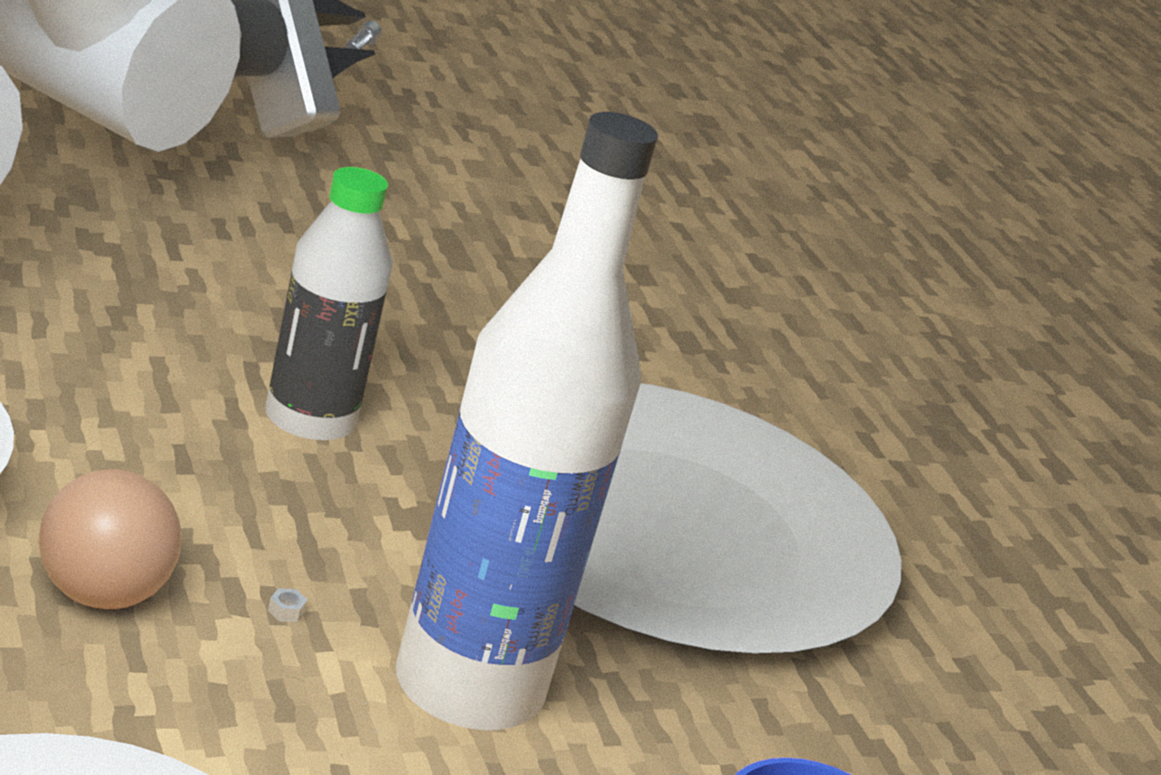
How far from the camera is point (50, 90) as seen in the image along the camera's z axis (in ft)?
4.081

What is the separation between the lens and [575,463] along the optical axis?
882 mm

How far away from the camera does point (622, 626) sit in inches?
41.49

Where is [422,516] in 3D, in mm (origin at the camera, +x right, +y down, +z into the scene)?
(-87, 71, 1096)

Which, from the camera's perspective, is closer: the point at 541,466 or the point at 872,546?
the point at 541,466

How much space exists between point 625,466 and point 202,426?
0.250m

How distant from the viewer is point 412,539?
1075 millimetres

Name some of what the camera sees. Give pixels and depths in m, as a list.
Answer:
- plate [734, 534]: 1.151 m
- bolt [365, 35]: 1.444 m

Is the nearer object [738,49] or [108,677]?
[108,677]

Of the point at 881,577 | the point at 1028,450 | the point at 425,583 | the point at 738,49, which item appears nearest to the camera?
the point at 425,583

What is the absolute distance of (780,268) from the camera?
1496mm

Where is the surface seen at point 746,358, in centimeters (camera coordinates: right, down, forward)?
(11.3, -1.9, 135.4)

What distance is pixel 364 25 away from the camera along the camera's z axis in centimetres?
144.8

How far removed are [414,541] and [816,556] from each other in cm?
23.7

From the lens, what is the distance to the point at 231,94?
1522 millimetres

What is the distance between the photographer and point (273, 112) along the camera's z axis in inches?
53.83

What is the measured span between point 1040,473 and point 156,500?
0.628 metres

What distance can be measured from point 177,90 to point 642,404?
13.72 inches
